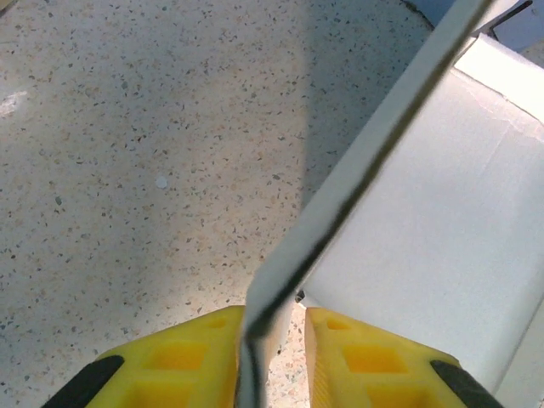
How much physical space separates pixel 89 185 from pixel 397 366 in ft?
0.667

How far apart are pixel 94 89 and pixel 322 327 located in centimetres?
21.7

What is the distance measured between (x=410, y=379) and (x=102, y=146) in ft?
0.702

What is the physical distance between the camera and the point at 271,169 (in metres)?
0.214

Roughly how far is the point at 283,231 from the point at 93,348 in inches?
5.14

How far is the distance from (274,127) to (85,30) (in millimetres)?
146

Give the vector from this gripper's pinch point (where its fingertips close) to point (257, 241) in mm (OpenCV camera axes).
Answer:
(-10, -11, 112)

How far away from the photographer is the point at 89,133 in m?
0.212

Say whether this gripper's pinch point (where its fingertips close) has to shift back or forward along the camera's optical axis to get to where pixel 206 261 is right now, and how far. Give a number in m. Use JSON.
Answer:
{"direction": "forward", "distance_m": 0.109}

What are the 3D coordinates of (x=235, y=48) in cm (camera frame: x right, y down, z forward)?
(-2.5, -10.7, 22.7)

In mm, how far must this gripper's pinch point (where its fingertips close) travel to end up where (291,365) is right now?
118

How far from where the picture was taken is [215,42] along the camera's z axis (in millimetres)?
227

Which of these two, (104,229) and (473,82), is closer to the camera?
(104,229)

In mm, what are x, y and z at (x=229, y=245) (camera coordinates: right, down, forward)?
(-26, 26, 204)

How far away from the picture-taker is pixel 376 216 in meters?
0.212

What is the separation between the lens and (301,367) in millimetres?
194

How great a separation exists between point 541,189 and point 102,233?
287 millimetres

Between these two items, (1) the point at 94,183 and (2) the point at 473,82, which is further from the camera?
(2) the point at 473,82

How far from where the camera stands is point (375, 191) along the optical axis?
0.214m

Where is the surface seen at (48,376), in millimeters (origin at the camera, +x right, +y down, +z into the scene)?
(-128, 98, 187)

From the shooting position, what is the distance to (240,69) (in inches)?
8.83

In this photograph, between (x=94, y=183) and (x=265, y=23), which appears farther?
(x=265, y=23)

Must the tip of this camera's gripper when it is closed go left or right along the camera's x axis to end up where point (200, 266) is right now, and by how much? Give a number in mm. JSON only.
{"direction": "left", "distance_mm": 45}

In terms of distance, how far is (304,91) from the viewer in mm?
224

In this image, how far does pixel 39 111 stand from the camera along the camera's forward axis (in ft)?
0.697
